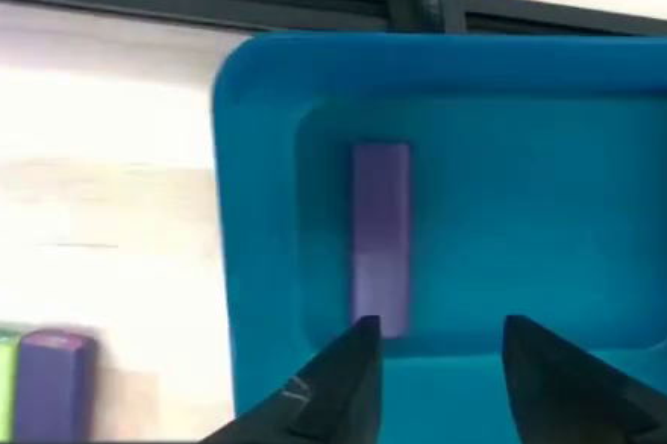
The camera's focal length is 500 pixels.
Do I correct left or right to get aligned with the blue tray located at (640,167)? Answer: Right, judging by the image.
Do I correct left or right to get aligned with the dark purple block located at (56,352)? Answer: Left, judging by the image.
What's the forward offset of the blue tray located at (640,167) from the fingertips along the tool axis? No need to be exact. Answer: Close to 11 centimetres.
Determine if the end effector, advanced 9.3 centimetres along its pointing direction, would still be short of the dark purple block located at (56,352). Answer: no
